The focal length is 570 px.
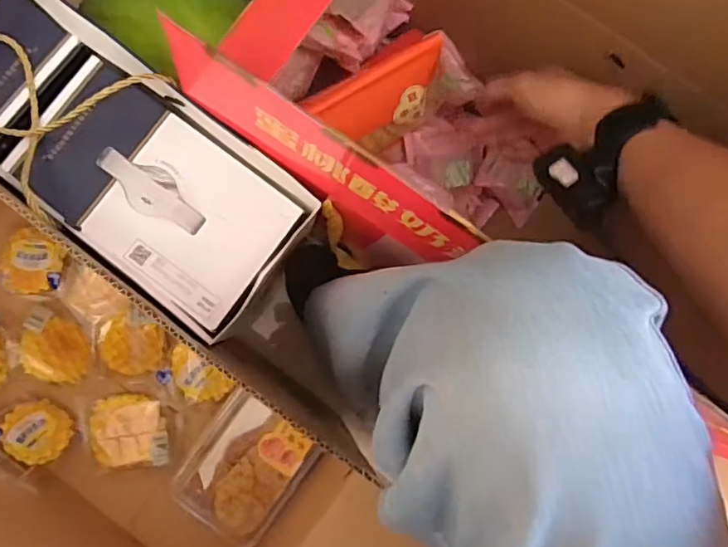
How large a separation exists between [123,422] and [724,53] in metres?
0.694

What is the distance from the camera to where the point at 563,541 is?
0.236 meters

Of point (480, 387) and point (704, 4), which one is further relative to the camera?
point (704, 4)

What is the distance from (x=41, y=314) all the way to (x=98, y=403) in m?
0.125

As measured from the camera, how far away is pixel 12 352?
60.1 centimetres

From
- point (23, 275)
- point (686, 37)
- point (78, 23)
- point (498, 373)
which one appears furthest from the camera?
point (23, 275)

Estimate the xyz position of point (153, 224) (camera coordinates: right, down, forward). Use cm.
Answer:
(-18.3, -4.3, 47.7)

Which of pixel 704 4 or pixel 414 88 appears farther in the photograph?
pixel 414 88

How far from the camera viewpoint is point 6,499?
1.809ft

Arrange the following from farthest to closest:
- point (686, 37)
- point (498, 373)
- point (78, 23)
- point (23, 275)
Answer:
point (23, 275), point (686, 37), point (78, 23), point (498, 373)

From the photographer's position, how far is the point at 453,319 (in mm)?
241

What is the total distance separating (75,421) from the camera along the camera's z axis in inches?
25.36

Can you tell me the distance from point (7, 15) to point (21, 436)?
431 mm

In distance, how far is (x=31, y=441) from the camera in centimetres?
59.7

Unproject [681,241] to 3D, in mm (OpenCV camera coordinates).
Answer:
(178, -19, 348)

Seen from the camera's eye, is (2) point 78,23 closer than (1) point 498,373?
No

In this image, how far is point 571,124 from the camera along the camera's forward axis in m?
0.487

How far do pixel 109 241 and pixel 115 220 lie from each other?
20 millimetres

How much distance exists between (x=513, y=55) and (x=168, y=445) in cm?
57.1

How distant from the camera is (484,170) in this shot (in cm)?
71.1

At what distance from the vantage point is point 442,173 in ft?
2.289

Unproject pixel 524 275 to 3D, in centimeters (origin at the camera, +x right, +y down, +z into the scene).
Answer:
(6.4, 0.0, 24.1)

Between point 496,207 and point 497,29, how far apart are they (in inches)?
9.03
